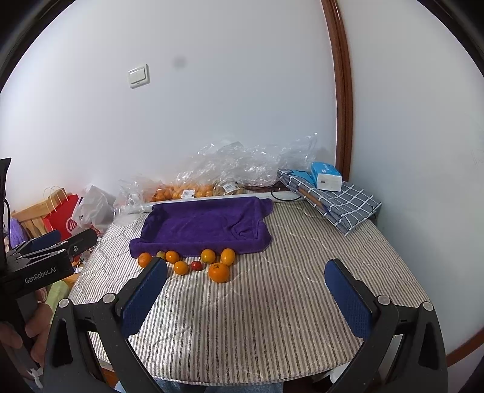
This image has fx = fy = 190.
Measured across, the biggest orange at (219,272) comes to 4.4 cm.
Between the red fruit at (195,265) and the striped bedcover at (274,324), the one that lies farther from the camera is the red fruit.
